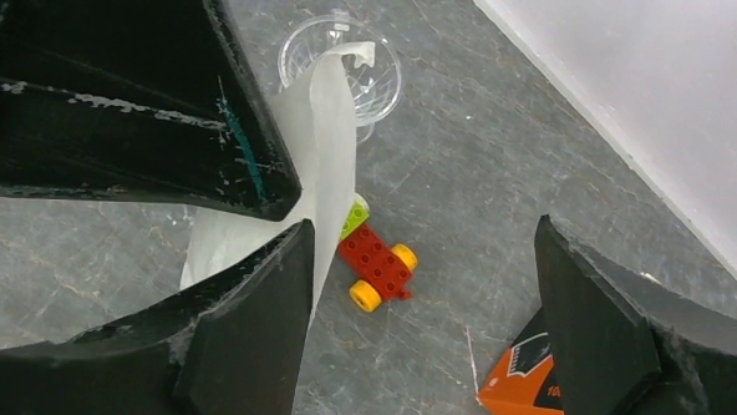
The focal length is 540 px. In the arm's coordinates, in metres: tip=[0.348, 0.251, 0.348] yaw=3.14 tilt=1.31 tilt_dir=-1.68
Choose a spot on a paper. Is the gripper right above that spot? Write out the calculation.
Paper: at (311, 107)
Spot straight below the gripper: (278, 343)
Error right in the image ≈ -0.035 m (measured parallel to the ground, though from here the point appears right of the landing spot)
Error up in the image ≈ 0.026 m
Image right, in the arm's axes = (cos(yaw), sin(yaw)) = (cos(3.14), sin(3.14)) = (-1.000, 0.002)
Image up, in the arm's axes = (-sin(yaw), cos(yaw)) = (-0.002, -1.000)
Move = error right × image right + error up × image up = -0.035 × (-1.000, 0.002) + 0.026 × (-0.002, -1.000) = (0.035, -0.026) m
Goal = tip + move = (0.348, 0.251) + (0.035, -0.026) = (0.383, 0.225) m
Distance to move = √(0.035² + (-0.026)²) = 0.044 m
Lined up (within 0.02 m)? 0.044 ≥ 0.02, so no
